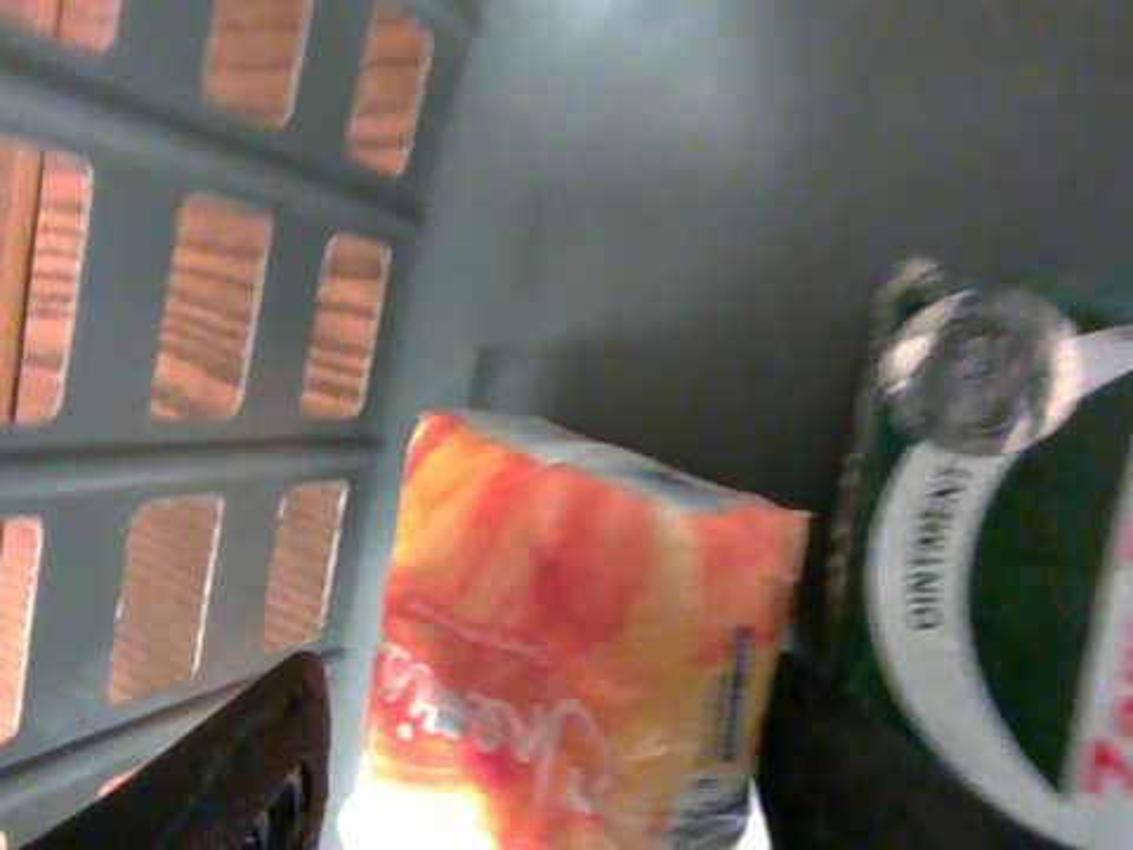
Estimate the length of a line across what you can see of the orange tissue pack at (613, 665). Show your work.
Physical size ≈ 4.3 cm
Opposite edges: (384, 623), (765, 693)
Size in pixels = √((765 - 384)² + (693 - 623)²) = 387 px
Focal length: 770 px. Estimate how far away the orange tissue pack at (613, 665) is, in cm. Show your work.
Distance = focal length × physical size / size in pixels = 770 × 4.3 / 387 = 8.6 cm
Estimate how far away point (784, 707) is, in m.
0.080
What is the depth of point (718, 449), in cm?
11.2
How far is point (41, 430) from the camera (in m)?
0.076
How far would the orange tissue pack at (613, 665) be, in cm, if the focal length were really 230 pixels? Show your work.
Distance = focal length × physical size / size in pixels = 230 × 4.3 / 387 = 2.6 cm
